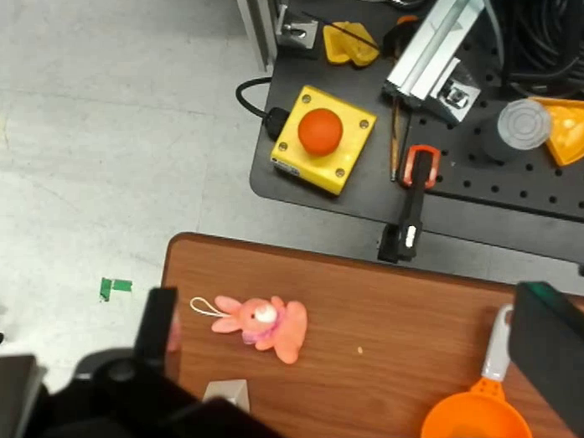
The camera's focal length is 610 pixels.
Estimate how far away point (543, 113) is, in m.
0.510
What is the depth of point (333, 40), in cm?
60.0
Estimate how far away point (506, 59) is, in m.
0.554
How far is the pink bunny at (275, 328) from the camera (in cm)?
57.1
